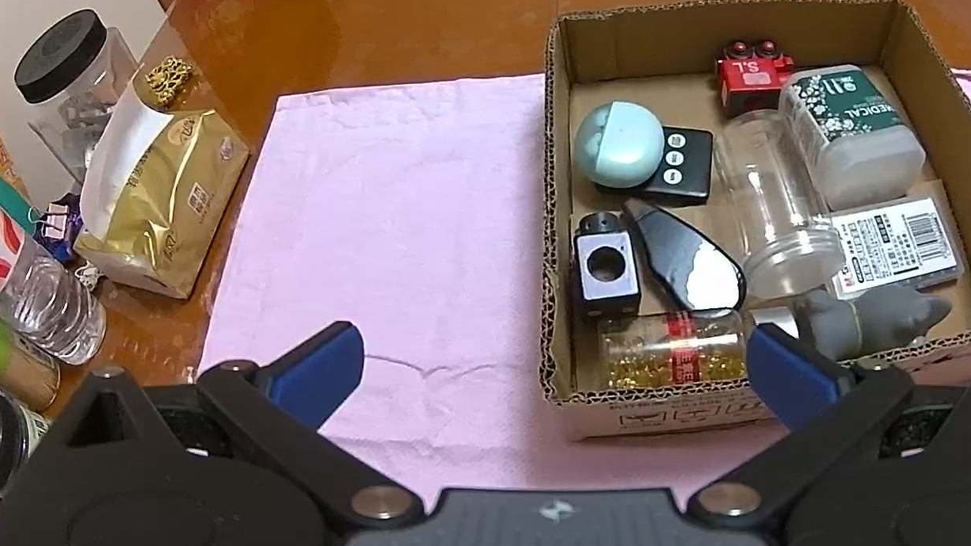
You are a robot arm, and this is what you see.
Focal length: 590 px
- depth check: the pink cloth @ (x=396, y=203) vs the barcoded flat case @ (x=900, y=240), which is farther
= pink cloth
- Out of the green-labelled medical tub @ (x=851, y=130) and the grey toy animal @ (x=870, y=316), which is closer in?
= grey toy animal
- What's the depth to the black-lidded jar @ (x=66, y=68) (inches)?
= 12.7
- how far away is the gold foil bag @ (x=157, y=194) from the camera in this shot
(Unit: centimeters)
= 33.8
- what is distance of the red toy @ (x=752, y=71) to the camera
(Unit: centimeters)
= 36.2
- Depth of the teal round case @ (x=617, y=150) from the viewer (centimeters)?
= 32.9
